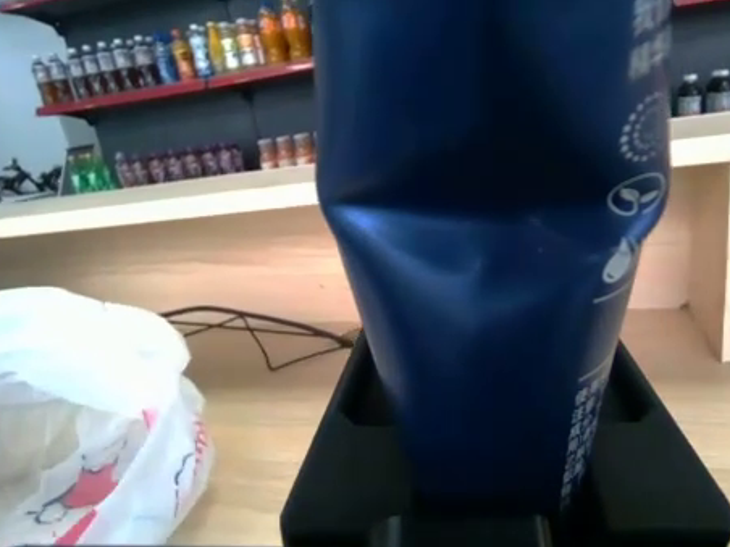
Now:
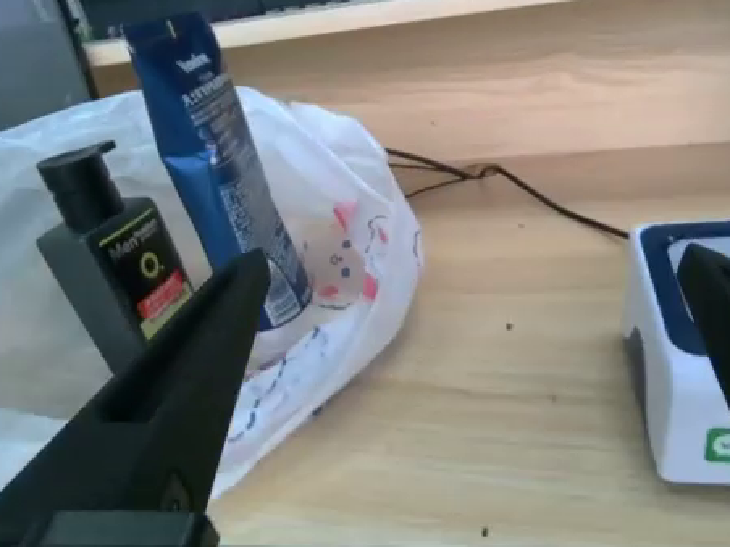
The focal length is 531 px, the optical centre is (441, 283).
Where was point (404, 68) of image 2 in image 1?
[288, 235]
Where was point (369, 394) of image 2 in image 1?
out of view
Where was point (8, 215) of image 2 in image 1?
out of view
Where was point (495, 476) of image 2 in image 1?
out of view
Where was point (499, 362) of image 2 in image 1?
out of view
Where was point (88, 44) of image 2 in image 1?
out of view
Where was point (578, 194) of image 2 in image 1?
hidden
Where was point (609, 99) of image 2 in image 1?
hidden
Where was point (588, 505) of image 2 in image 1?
out of view
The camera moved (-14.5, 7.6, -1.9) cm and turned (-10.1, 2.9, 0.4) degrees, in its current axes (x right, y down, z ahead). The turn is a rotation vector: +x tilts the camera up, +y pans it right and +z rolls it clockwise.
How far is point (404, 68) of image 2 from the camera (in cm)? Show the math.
In image 1: (288, 235)
Lens distortion: small
With the camera's turn undone = (288, 235) rotated by (10.1, -2.9, -0.4) degrees = (252, 138)
Shift in x = 252 − 404 = -152 px
Pixels from centre = 252 − 441 = -189 px
Depth = (focal length × move right − pixels from centre × move ahead) ÷ shift = (531 × (-14.5) − (-189) × (-1.9)) ÷ (-152) = (-7699.5 − 359.1) ÷ (-152) = -8058.6 ÷ (-152) = 53.0 cm
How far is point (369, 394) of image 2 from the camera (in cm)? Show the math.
In image 1: out of view, so can't triangulate
Depth ≈ 26.6 cm
